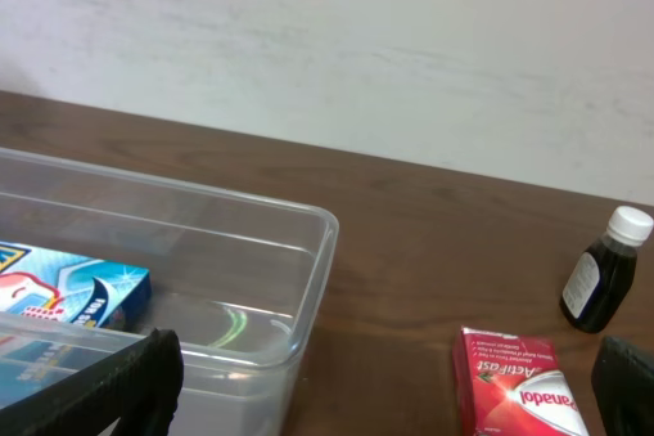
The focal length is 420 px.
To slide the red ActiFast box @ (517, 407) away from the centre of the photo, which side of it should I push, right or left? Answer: Left.
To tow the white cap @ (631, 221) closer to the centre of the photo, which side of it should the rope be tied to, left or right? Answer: Left.
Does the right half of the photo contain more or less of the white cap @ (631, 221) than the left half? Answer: More.
